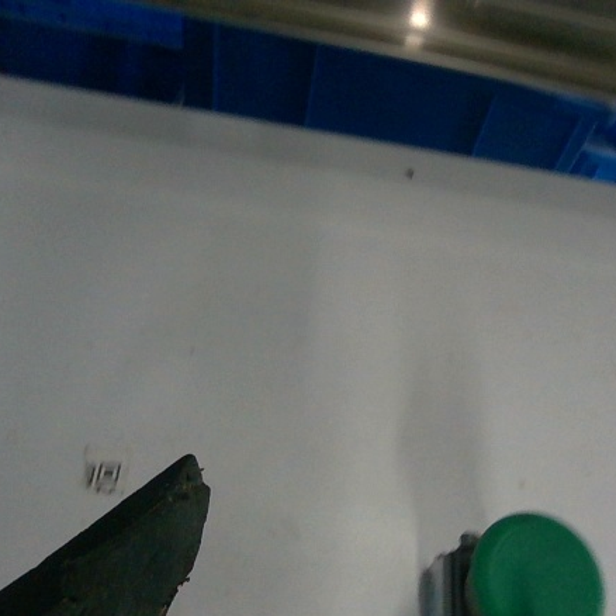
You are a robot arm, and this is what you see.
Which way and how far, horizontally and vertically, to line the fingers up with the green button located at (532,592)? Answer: 27 millimetres to the right; 55 millimetres down
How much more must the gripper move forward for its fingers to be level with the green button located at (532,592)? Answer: roughly 16 millimetres
